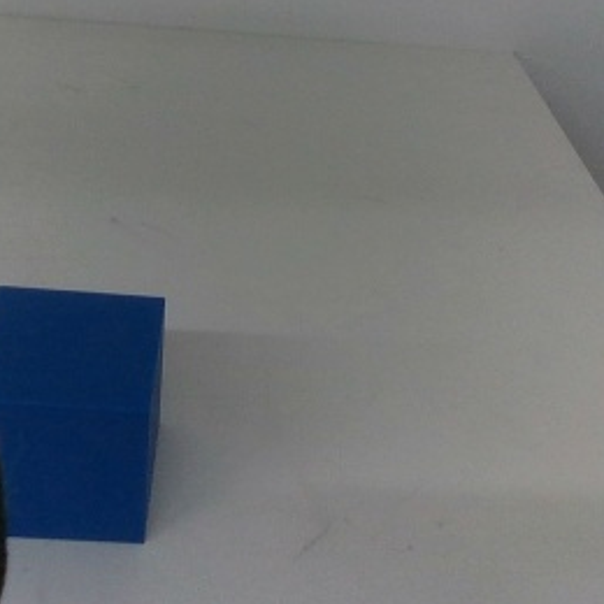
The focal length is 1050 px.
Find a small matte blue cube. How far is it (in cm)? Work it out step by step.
Pixel: (63, 372)
Endpoints: (47, 538), (64, 292)
Size in pixels = sqrt((64 - 47)^2 + (538 - 292)^2) = 247 px
Physical size: about 6.9 cm
Distance = focal length * physical size / size in pixels = 1050 * 6.9 / 247 = 29.3 cm
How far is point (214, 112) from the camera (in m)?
0.553
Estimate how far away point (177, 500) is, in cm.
31.3
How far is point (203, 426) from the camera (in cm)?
34.2
